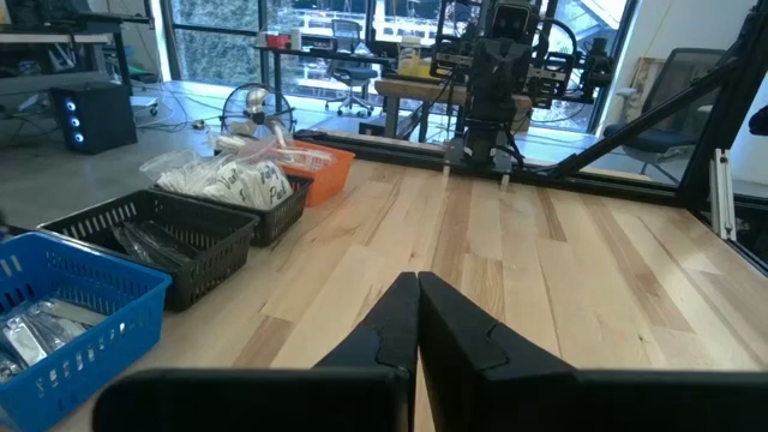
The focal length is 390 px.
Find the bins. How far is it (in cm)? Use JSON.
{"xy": [181, 234], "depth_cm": 42.7}
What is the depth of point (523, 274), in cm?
43.5
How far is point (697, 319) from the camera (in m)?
0.384
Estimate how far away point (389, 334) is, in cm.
6.8
